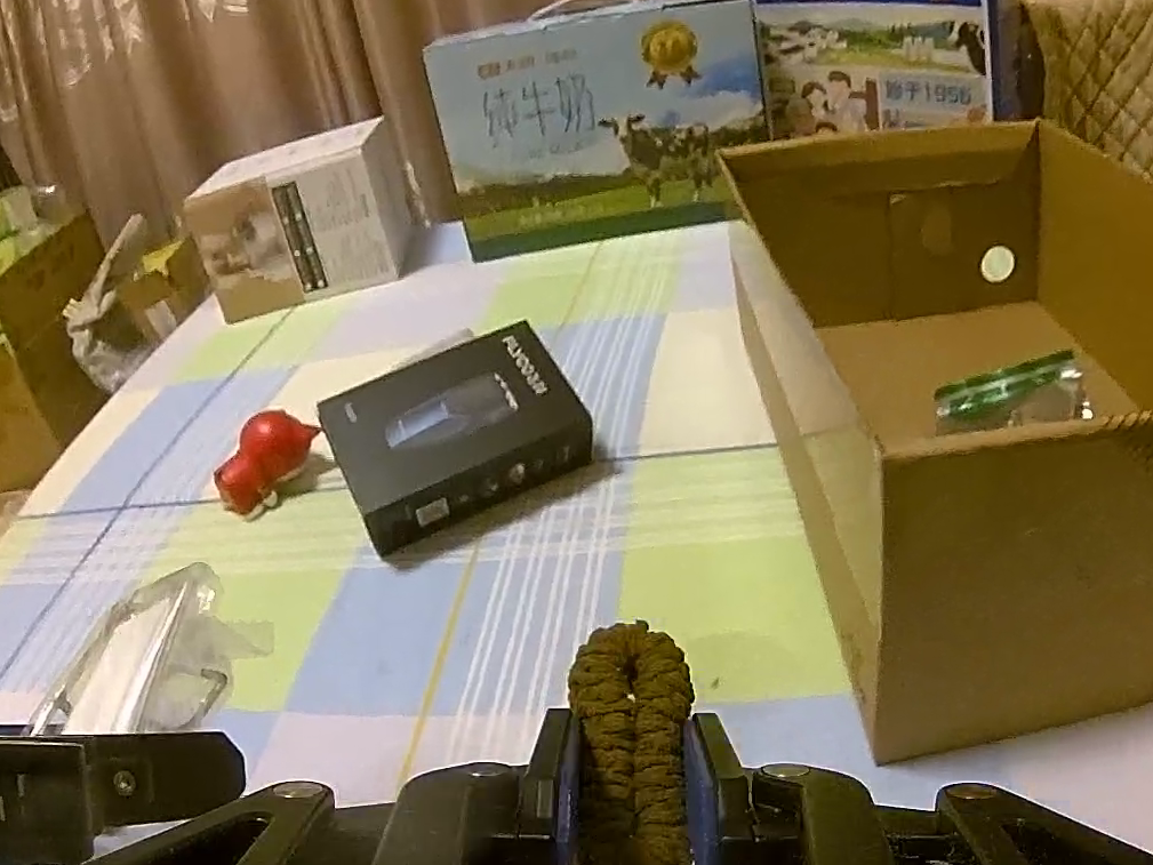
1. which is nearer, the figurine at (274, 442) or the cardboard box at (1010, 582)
Comparing the figurine at (274, 442) with the cardboard box at (1010, 582), the nearer to the camera is the cardboard box.
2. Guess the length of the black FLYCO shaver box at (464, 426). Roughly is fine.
In the real world, the longest dimension of the black FLYCO shaver box at (464, 426) is about 122 millimetres.
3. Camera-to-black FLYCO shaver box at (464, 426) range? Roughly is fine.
The range from the camera to the black FLYCO shaver box at (464, 426) is 420 millimetres.
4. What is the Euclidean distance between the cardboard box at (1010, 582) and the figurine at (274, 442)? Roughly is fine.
The straight-line distance between the cardboard box at (1010, 582) and the figurine at (274, 442) is 411 millimetres.
